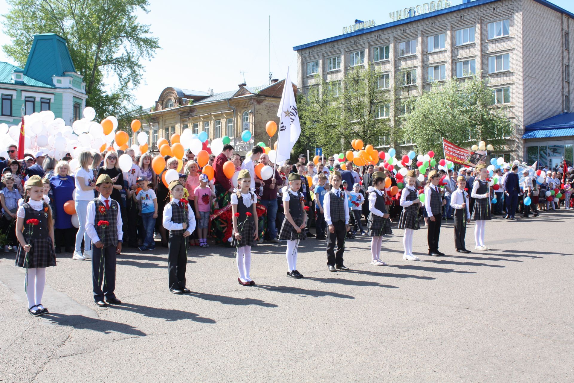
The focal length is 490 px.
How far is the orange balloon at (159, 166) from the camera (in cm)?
1063.3
